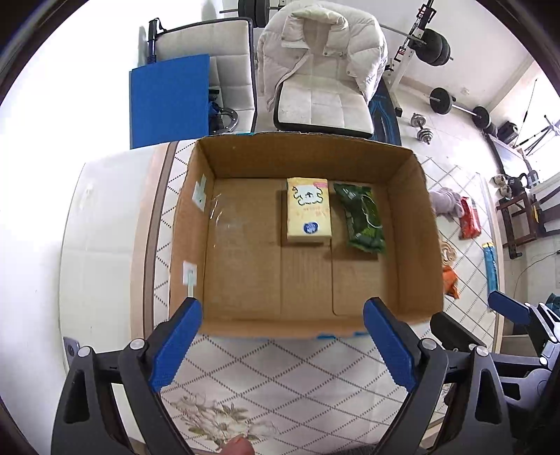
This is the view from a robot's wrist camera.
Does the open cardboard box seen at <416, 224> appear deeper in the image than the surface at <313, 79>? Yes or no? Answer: No.
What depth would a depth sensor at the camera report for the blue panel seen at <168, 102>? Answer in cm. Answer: Around 55.2 centimeters.
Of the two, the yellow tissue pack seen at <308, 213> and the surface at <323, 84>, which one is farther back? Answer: The surface at <323, 84>.
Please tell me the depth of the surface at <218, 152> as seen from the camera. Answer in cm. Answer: Around 28.9 centimeters.
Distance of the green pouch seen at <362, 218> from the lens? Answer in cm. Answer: Around 29.9 centimeters.
